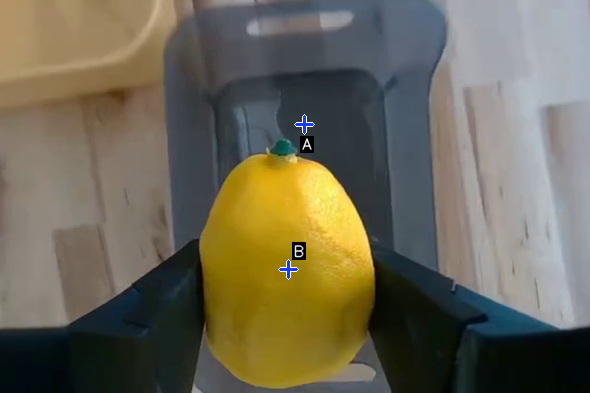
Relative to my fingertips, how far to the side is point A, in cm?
right 2.3
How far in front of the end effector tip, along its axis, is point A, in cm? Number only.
16.2
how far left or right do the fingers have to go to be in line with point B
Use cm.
left 0.3
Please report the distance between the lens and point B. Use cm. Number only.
8.2
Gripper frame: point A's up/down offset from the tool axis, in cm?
up 1.2
